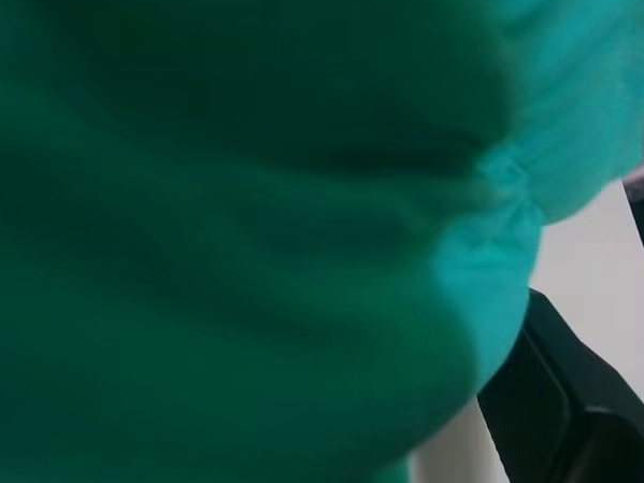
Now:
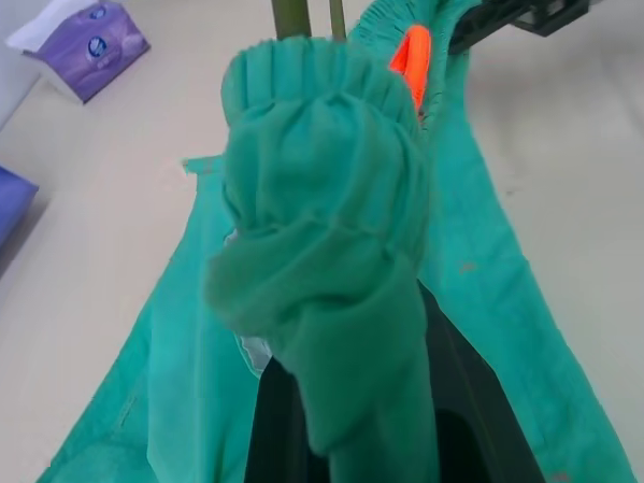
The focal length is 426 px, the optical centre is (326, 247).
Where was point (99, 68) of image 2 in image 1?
out of view
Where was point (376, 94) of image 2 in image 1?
moved
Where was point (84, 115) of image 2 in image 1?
out of view
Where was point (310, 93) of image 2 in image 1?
moved
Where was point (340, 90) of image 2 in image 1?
moved
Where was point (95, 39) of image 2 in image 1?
out of view
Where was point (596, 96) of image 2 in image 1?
out of view
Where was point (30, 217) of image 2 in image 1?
out of view
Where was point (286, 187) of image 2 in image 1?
moved
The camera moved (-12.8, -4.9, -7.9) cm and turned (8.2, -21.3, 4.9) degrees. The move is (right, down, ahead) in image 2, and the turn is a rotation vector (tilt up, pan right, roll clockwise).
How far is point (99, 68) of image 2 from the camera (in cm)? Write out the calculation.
Same point in image 1: out of view, so can't triangulate
Estimated depth ~ 53.7 cm
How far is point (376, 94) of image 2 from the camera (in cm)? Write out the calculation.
Same point in image 1: it moved, so can't triangulate
Estimated depth ~ 7.2 cm
